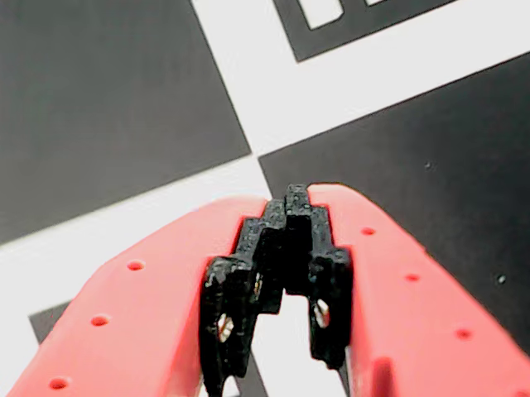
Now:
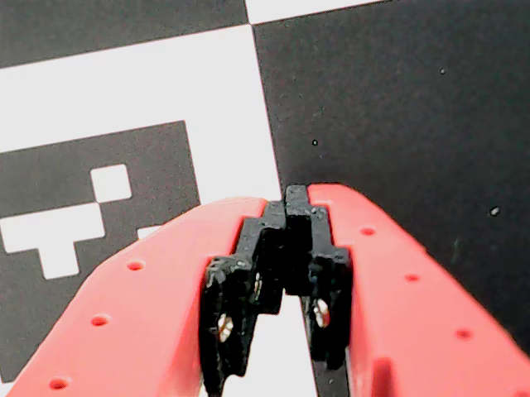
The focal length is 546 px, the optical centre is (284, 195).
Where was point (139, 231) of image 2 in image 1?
hidden
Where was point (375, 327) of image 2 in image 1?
on the gripper
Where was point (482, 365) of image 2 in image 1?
on the gripper
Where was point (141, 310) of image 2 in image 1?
on the gripper
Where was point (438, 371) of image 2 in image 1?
on the gripper
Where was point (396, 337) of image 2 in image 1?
on the gripper
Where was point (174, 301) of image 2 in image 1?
on the gripper
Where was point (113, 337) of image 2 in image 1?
on the gripper
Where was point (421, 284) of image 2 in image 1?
on the gripper
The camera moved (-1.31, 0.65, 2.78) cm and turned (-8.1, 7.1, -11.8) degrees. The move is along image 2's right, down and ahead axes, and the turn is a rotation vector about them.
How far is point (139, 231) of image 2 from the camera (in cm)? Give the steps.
Same point in image 1: hidden, so can't triangulate
Estimated depth ≈ 14.6 cm
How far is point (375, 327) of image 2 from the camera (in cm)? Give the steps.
Same point in image 1: it moves with the camera, so can't triangulate
Estimated depth ≈ 7.2 cm
